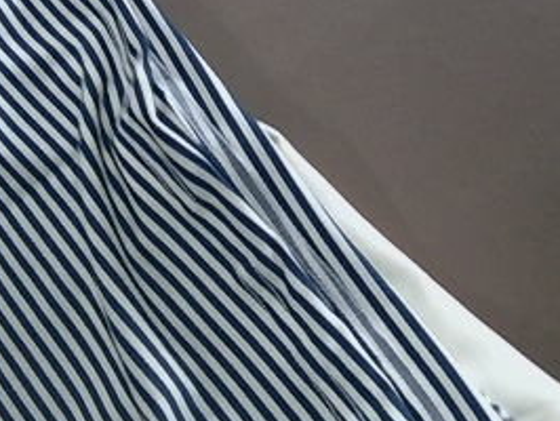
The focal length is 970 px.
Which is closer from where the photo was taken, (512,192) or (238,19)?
(512,192)

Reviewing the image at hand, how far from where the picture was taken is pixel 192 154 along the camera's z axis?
356 millimetres

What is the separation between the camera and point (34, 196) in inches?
14.45

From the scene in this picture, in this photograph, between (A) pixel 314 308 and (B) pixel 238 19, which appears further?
(B) pixel 238 19

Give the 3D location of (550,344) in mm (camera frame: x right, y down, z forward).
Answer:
(93, 46, 331)

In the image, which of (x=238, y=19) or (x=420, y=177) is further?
(x=238, y=19)

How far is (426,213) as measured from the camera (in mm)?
350

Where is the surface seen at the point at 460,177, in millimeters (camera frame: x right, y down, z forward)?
(65, -12, 351)

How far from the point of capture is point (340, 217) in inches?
13.62

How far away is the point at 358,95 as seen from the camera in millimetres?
364

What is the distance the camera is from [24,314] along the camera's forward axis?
35.4cm

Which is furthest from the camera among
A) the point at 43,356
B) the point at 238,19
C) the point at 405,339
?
the point at 238,19

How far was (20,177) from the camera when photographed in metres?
0.369

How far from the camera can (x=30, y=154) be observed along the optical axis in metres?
0.371

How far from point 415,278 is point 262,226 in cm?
5.7

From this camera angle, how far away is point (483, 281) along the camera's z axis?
34.0 cm

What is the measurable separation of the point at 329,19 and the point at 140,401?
0.520ft

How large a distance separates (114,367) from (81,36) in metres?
0.130

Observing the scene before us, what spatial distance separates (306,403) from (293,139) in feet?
0.322

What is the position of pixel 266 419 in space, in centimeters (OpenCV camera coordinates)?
(-0.5, 7.1, 32.9)

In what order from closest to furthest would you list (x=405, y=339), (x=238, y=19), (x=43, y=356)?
(x=405, y=339), (x=43, y=356), (x=238, y=19)

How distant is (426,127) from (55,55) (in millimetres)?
148

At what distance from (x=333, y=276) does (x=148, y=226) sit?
6.9 centimetres
